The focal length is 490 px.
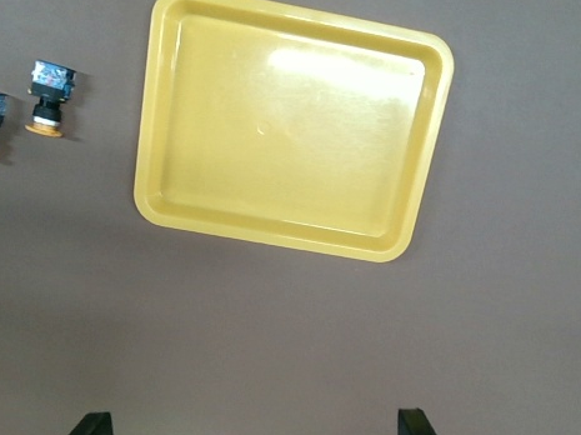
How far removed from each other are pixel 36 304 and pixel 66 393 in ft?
0.437

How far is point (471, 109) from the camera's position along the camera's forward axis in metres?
0.569

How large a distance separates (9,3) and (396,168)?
0.476 metres

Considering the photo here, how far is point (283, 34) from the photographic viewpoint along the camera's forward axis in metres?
0.550

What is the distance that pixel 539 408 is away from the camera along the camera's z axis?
2.157 ft

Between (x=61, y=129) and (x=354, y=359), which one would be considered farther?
(x=354, y=359)

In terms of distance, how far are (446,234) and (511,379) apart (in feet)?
0.759

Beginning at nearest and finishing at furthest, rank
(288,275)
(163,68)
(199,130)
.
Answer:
(163,68) < (199,130) < (288,275)

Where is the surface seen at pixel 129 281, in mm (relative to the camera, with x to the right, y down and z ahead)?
(-206, 83, 614)

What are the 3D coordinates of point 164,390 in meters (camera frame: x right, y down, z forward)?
(-0.173, 0.237, 0.648)

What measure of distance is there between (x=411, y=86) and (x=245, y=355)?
0.396 metres

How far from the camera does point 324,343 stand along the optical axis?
0.634 metres

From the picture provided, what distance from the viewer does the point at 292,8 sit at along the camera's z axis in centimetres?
52.4

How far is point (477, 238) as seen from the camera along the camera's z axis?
603 millimetres

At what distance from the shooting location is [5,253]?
23.82 inches

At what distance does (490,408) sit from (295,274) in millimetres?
336

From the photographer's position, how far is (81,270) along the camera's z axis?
0.610m

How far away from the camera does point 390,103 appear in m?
0.567

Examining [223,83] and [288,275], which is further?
[288,275]

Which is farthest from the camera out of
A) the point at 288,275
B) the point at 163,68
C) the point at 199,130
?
the point at 288,275

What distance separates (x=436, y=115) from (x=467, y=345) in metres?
0.307

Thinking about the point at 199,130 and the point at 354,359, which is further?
the point at 354,359

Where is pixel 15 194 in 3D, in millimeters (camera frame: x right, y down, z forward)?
(-337, -28, 589)
